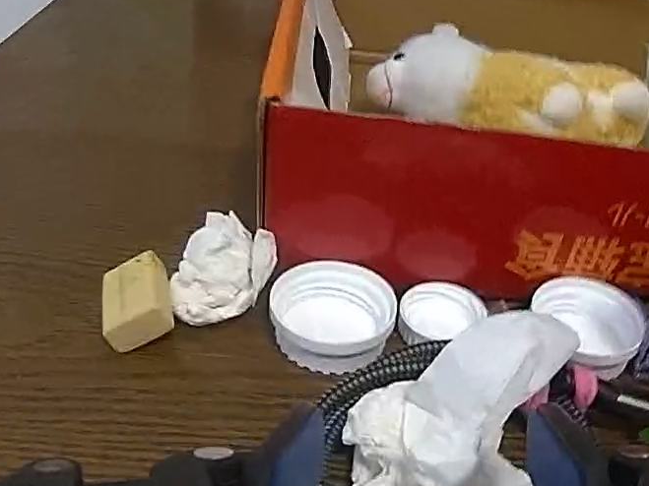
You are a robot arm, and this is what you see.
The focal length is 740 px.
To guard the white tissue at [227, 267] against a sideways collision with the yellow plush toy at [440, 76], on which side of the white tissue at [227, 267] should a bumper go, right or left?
right

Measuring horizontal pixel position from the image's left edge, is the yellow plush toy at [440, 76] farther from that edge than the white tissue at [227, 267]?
yes

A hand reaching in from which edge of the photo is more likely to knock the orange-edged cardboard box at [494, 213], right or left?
right

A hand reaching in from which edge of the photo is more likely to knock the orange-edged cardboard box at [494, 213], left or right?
right

